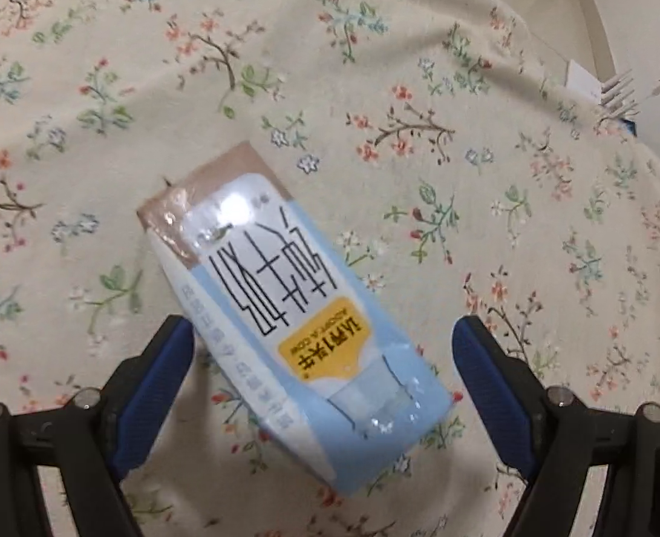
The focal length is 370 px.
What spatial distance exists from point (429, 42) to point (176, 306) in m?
0.20

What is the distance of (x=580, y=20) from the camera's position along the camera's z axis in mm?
1001

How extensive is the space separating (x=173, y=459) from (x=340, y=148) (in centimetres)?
15.4

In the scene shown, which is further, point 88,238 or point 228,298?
point 88,238

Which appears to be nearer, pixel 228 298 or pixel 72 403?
pixel 72 403

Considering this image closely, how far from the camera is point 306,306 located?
4.45 inches

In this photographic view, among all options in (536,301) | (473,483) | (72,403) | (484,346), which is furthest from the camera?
(536,301)

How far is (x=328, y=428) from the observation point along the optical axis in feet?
0.35

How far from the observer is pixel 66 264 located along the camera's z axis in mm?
127

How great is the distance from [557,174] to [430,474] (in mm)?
196

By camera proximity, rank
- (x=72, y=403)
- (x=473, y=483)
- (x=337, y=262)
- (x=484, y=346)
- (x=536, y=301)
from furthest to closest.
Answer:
(x=536, y=301) > (x=473, y=483) > (x=337, y=262) > (x=484, y=346) > (x=72, y=403)

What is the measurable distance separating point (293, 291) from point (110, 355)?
8.2 cm

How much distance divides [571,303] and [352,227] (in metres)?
0.15

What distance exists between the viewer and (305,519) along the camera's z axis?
13.1 centimetres

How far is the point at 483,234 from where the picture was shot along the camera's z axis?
0.590 ft

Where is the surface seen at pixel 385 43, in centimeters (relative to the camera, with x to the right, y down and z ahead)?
(3.2, -12.3, 17.8)

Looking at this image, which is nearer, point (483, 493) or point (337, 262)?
point (337, 262)

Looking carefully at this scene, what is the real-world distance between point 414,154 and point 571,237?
0.12m

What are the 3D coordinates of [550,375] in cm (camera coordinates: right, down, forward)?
(12.4, 6.4, 17.9)

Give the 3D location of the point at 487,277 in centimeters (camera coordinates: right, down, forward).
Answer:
(8.0, 0.6, 17.7)

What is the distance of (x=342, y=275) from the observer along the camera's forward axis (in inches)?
4.60

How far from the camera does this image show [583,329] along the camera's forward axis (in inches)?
7.55

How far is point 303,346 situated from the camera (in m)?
0.11
